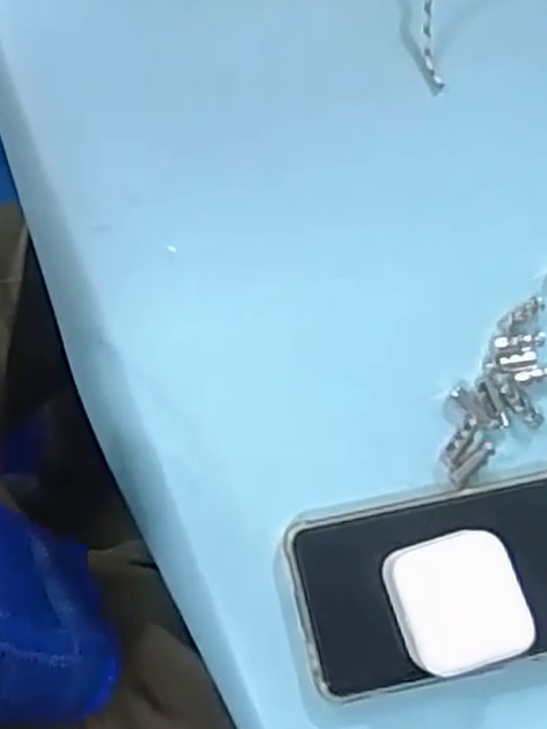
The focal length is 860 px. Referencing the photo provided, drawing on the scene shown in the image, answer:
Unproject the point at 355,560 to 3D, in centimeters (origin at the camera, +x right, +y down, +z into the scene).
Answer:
(3.6, 9.0, 43.0)

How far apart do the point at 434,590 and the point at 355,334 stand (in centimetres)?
12.7

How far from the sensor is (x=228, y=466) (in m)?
0.43

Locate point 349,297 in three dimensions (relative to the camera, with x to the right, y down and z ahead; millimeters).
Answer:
(37, -37, 459)

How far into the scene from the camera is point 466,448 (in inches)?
17.75

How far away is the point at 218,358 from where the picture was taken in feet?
1.47

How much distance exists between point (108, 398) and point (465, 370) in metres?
0.18

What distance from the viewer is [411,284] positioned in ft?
1.52

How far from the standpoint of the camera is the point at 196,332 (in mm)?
450

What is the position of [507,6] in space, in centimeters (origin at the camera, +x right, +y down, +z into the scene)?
(13.2, -20.7, 49.6)

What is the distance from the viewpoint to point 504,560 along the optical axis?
41.7 centimetres

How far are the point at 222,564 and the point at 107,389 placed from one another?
102 mm

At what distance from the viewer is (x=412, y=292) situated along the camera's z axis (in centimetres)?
46.3

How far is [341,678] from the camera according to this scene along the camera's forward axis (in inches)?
16.68

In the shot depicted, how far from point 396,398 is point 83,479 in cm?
38.4

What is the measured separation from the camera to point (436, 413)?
454 mm
